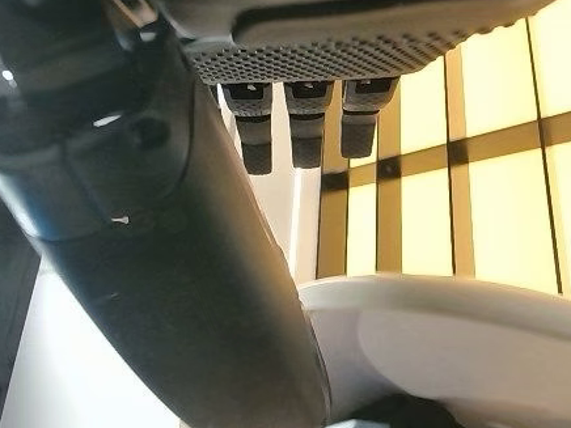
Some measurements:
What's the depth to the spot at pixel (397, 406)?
213mm.

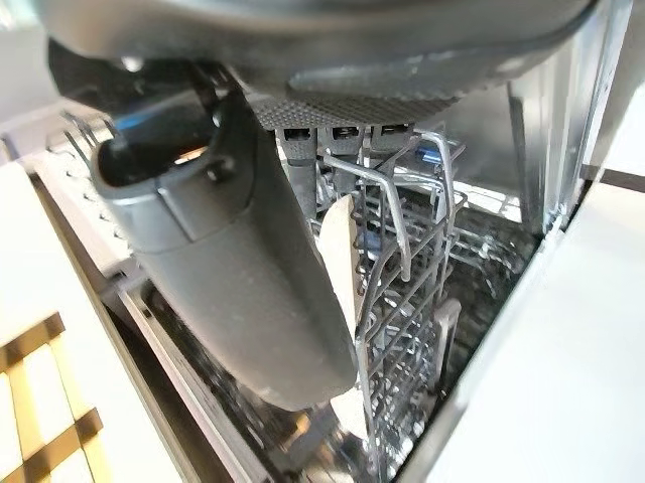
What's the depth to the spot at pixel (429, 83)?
61mm.

